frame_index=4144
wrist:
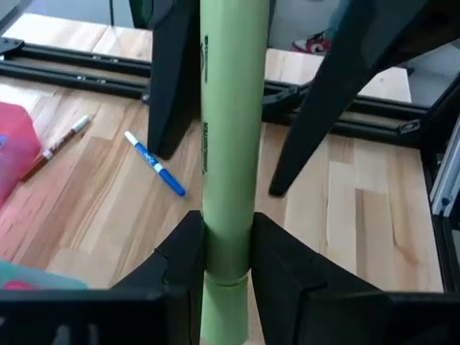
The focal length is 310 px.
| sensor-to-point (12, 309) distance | 32 millimetres |
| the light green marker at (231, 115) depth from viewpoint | 80 millimetres |
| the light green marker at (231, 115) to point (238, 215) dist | 28 millimetres |
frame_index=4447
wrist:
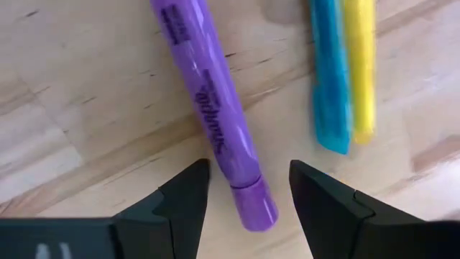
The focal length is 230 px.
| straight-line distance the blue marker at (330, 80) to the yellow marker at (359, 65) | 12 millimetres |
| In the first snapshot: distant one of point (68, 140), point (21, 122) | Point (68, 140) |
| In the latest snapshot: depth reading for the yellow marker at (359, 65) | 94 millimetres |
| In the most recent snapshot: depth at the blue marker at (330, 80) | 96 millimetres |
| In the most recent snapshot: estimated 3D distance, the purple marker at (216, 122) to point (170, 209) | 36 millimetres |
